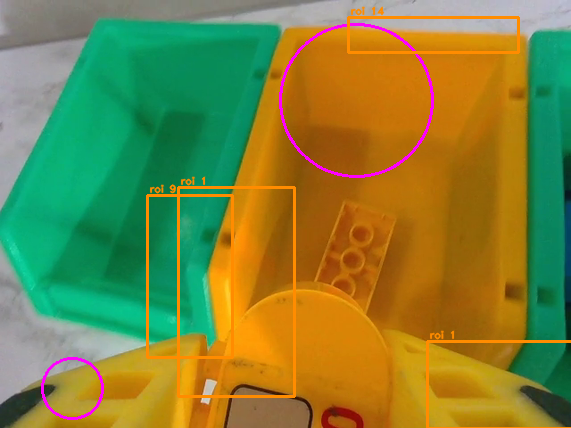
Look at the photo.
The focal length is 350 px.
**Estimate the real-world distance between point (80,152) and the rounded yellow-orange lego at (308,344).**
19.3 centimeters

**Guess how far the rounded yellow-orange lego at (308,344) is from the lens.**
7.6 centimeters

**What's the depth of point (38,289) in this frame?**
19.5 centimeters

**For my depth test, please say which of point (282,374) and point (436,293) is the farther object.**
Point (436,293)

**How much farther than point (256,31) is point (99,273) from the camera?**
4.4 centimeters

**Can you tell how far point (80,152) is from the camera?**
20.6 centimeters

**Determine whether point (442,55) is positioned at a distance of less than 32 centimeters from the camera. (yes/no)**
Yes

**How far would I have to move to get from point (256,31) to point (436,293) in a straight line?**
17.9 centimeters

